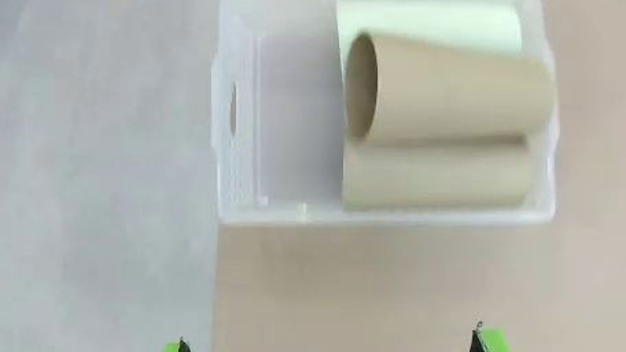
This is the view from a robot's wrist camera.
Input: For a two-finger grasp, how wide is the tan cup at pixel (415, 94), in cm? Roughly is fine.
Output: Roughly 7 cm
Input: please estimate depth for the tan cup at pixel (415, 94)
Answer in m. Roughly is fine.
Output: Roughly 0.33 m
